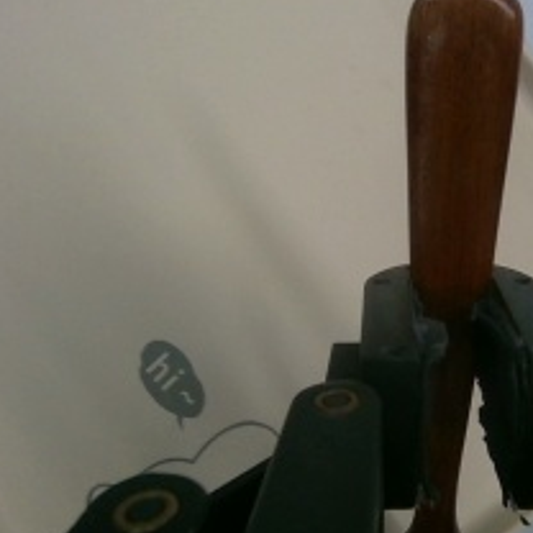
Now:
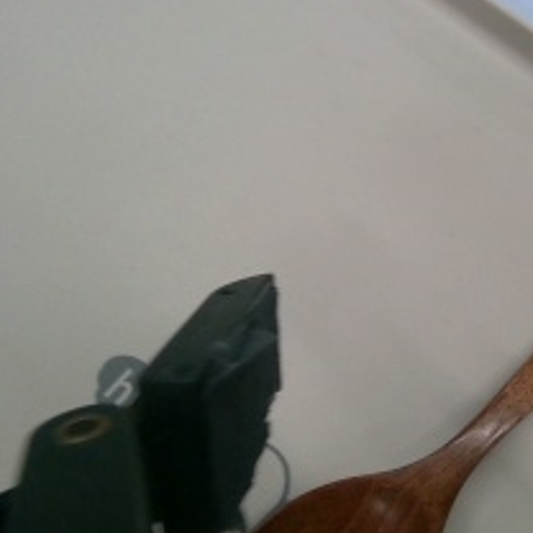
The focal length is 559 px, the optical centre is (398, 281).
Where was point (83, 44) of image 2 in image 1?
[122, 15]
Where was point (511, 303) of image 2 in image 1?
hidden
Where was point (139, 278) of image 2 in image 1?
[175, 274]
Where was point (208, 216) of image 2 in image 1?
[235, 224]
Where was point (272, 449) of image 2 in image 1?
[274, 433]
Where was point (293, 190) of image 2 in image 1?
[310, 210]
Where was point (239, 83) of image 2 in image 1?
[270, 86]
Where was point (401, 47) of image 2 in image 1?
hidden
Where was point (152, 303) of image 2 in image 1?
[185, 298]
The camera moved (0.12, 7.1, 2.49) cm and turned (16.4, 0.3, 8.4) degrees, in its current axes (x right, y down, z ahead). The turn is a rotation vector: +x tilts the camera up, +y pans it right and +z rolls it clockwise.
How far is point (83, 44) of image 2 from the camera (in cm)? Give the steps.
Match in image 1: (122, 15)
Lens distortion: small
Corrected for the turn = (122, 15) rotated by (-16.4, -0.3, -8.4) degrees = (118, 230)
Shift in y = 230 - 44 = 186 px
Pixels from centre = 230 - 281 = -51 px
Depth = (focal length × move down - pixels from centre × move ahead) / shift = (559 × 7.1 - (-51) × 2.49) / 186 = (3968.9 - (-126.99)) / 186 = 4095.89 / 186 = 22.0 cm
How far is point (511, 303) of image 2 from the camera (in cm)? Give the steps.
Match in image 1: hidden, so can't triangulate
Depth by eye ≈ 17.1 cm
